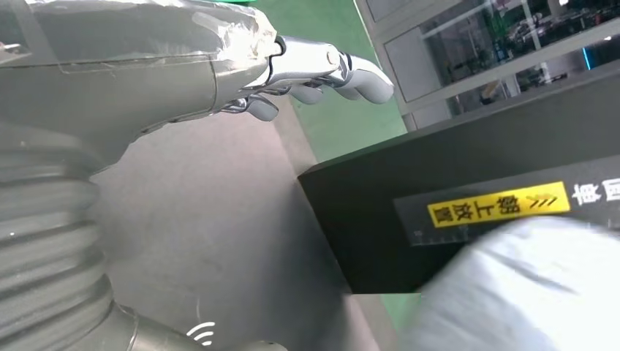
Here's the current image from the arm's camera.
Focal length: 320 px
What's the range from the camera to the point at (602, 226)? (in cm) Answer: 20 centimeters.
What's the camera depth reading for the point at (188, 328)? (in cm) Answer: 20 centimeters.
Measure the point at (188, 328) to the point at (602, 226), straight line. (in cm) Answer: 27 centimeters.
